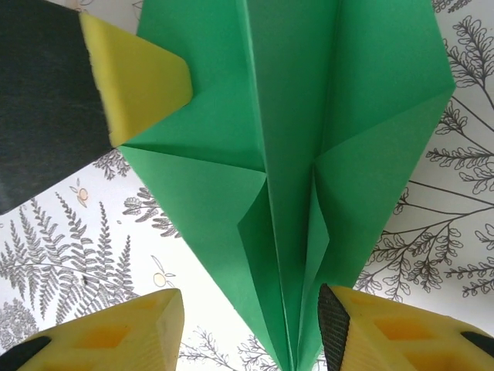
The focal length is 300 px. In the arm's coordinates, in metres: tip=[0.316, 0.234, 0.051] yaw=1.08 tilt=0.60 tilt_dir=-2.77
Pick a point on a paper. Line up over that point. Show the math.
Paper: pixel (316, 93)
Where the gripper would land: (267, 287)
Gap right in the picture ≈ 0.018 m
Gap up in the picture ≈ 0.063 m
Picture right, in the arm's axes = (cos(yaw), sin(yaw)) = (cos(1.08), sin(1.08)) = (0.471, 0.882)
Picture up, in the arm's axes = (-sin(yaw), cos(yaw)) = (-0.882, 0.471)
Move = gap right * picture right + gap up * picture up = 0.018 * (0.471, 0.882) + 0.063 * (-0.882, 0.471) = (-0.047, 0.046) m
Goal = tip + move = (0.316, 0.234) + (-0.047, 0.046) = (0.269, 0.280) m
Distance to move = sqrt((-0.047)^2 + 0.046^2) = 0.066 m
Lined up before the move (within 0.02 m)? 0.066 >= 0.02, so no
